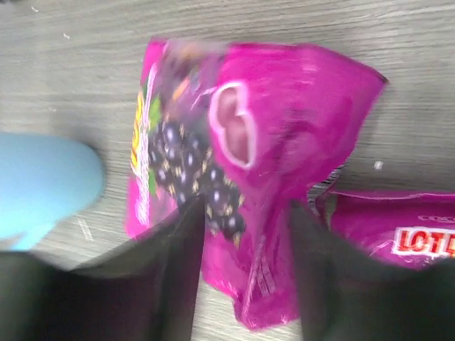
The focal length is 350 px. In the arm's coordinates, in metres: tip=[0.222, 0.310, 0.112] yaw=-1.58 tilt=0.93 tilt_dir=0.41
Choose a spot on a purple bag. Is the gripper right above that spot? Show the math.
Purple bag: pixel (409, 229)
Spot straight below the gripper: (249, 207)
Offset right in the picture: about 0.062 m
Offset up in the picture: about -0.010 m
Picture right, in the arm's axes = (cos(yaw), sin(yaw)) = (cos(-1.58), sin(-1.58)) = (-0.009, -1.000)
Picture up, in the arm's axes = (-sin(yaw), cos(yaw)) = (1.000, -0.009)
Move = offset right * picture right + offset up * picture up = 0.062 * (-0.009, -1.000) + (-0.010) * (1.000, -0.009) = (-0.011, -0.062) m
New position = tip + move = (0.222, 0.310) + (-0.011, -0.062) = (0.211, 0.248) m
Length of the move = sqrt((-0.011)^2 + (-0.062)^2) = 0.063 m
Lined up (within 0.02 m)? 0.063 >= 0.02, so no
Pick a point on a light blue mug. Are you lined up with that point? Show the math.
Light blue mug: pixel (32, 181)
Spot straight below the gripper: (249, 207)
Offset right in the picture: about -0.186 m
Offset up in the picture: about 0.001 m
Picture right, in the arm's axes = (cos(yaw), sin(yaw)) = (cos(-1.58), sin(-1.58)) = (-0.009, -1.000)
Picture up, in the arm's axes = (-sin(yaw), cos(yaw)) = (1.000, -0.009)
Move = offset right * picture right + offset up * picture up = -0.186 * (-0.009, -1.000) + 0.001 * (1.000, -0.009) = (0.003, 0.186) m
New position = tip + move = (0.222, 0.310) + (0.003, 0.186) = (0.225, 0.496) m
Length of the move = sqrt(0.003^2 + 0.186^2) = 0.186 m
Lined up (within 0.02 m)? 0.186 >= 0.02, so no
